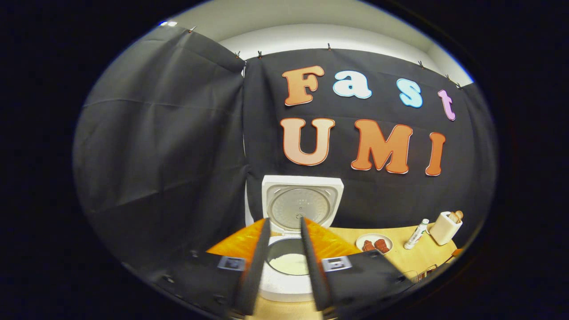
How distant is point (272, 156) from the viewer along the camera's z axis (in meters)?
0.976

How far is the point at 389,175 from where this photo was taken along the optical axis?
25.03 inches

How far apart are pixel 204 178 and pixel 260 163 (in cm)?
42.8

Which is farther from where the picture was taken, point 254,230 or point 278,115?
point 278,115

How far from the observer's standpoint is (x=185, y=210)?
0.524 m

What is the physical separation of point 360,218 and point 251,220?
86.7 cm

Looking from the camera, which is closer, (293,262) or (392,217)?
(293,262)

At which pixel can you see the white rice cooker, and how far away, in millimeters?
(289, 266), 366 millimeters

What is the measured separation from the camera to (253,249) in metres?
0.089

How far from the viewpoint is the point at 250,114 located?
96.5cm

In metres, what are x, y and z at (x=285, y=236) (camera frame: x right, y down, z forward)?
(-0.002, 0.294, 0.428)

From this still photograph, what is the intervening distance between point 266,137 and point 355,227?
3.003 ft

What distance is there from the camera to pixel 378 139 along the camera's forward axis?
0.641m

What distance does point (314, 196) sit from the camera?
40.5cm

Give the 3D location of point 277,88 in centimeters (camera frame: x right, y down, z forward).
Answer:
(-6.1, -56.7, 85.1)

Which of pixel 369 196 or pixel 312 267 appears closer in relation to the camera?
pixel 312 267

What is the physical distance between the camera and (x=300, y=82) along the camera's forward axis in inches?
30.76

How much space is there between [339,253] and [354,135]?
74.7 centimetres
